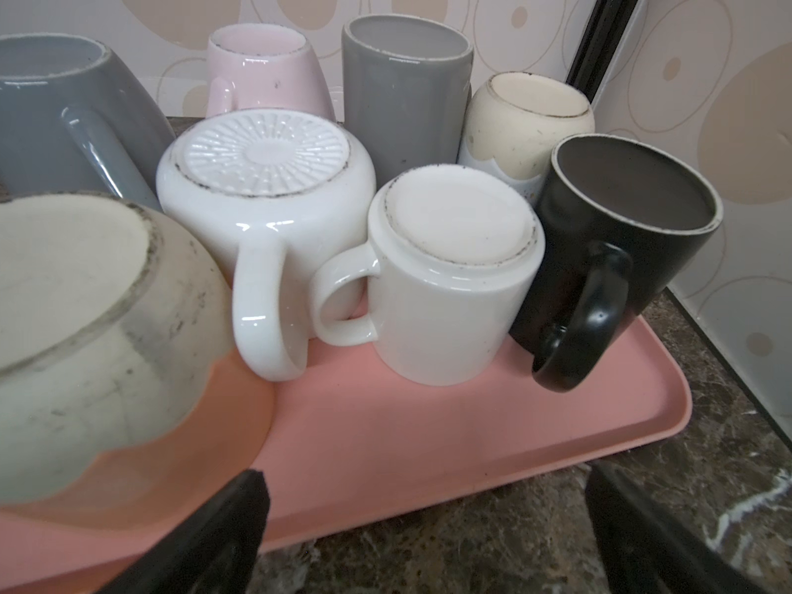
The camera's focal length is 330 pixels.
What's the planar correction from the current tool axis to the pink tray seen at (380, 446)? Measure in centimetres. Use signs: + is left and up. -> (+2, -5)
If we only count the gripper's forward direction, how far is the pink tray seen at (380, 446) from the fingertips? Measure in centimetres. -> 5
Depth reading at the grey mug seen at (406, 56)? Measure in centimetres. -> 17
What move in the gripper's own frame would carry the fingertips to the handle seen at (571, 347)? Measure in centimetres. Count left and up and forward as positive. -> (-6, +1, +5)
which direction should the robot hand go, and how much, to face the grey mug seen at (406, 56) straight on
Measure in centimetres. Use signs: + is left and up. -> (+1, +11)
